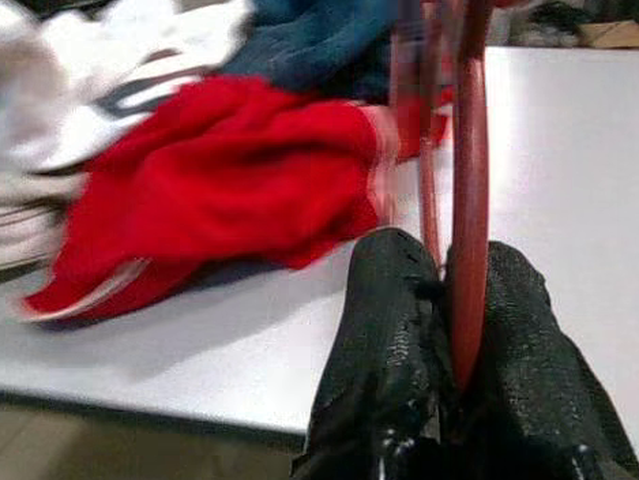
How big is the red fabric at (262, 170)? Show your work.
Physical size: about 18.6 cm
Endpoints: (69, 220), (376, 141)
Apparent size = sqrt((376 - 69)^2 + (220 - 141)^2) = 317 px
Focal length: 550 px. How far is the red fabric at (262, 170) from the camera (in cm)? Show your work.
Depth = focal length * physical size / apparent size = 550 * 18.6 / 317 = 32.3 cm
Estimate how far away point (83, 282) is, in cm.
27.1
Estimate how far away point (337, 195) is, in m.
0.33
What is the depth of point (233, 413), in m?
0.23
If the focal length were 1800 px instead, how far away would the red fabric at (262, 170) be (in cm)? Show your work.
Depth = focal length * physical size / apparent size = 1800 * 18.6 / 317 = 105.6 cm
